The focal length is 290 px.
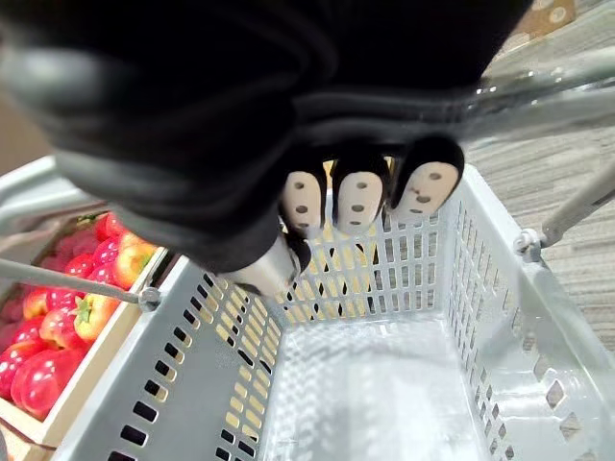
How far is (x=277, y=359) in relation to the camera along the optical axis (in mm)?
370

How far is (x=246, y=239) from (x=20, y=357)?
0.555m

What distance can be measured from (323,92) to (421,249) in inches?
10.28

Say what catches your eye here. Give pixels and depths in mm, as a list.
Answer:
- handle (549, 95): 63 mm
- basket (182, 375): 225 mm

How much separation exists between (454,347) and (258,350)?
211 mm

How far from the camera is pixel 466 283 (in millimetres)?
238

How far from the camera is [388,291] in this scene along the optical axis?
340 mm

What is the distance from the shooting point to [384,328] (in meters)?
0.355

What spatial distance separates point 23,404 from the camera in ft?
1.207

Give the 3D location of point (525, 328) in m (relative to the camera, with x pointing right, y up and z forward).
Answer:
(0.112, -0.043, 0.144)

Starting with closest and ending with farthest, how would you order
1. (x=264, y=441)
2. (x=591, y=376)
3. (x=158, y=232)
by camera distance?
(x=158, y=232) → (x=591, y=376) → (x=264, y=441)

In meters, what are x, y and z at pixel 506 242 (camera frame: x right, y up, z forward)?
(0.110, 0.000, 0.154)

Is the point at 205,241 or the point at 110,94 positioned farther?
the point at 205,241

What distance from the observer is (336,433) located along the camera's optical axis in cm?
29.8

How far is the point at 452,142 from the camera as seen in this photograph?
7.3cm

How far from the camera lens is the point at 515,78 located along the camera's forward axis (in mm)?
64

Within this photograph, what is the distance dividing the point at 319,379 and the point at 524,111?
1.093 feet

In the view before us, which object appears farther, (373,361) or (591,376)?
(373,361)
